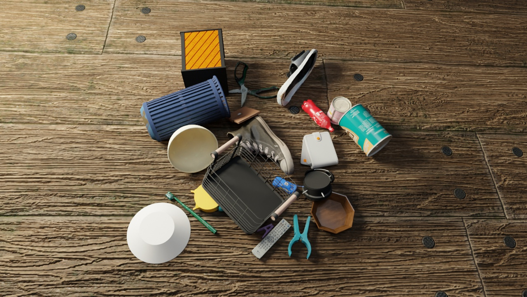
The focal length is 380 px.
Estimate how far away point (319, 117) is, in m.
1.248
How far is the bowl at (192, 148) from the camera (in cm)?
113.4
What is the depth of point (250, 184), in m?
0.983
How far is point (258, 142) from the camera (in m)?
1.112
